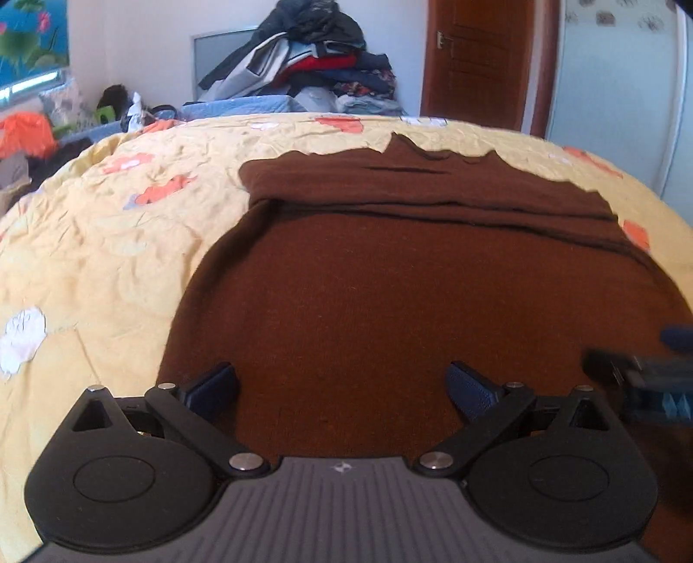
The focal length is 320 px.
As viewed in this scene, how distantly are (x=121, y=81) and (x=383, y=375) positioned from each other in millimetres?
3167

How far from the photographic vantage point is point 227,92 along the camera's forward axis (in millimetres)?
1567

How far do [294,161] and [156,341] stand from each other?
0.801ft

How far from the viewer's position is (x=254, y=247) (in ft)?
0.73

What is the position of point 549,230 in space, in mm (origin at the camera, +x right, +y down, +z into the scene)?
(191, -54, 250)

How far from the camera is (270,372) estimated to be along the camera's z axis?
144 mm

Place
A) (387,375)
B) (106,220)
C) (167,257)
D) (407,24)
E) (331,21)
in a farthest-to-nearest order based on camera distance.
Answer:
(407,24) > (331,21) > (106,220) > (167,257) > (387,375)

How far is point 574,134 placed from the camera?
1.00 metres

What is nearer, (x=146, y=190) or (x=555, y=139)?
(x=146, y=190)

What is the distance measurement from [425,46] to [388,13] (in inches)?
14.76

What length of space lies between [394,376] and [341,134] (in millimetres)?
456

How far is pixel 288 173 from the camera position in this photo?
11.31 inches

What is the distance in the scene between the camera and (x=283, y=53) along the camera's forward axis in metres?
1.48

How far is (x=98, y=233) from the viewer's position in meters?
0.25

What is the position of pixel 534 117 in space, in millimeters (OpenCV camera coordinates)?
(937, -833, 1208)

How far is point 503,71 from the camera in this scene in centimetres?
187.7

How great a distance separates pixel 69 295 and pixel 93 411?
17.6cm

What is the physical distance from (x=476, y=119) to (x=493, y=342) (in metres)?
2.62

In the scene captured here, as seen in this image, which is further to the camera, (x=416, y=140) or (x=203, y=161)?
(x=416, y=140)

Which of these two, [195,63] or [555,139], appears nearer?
[555,139]

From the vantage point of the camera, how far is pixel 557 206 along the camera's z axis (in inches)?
11.10

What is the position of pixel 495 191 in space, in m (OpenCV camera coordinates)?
(0.157, -0.100, 0.295)

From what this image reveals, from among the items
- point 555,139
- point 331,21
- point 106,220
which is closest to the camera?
point 106,220
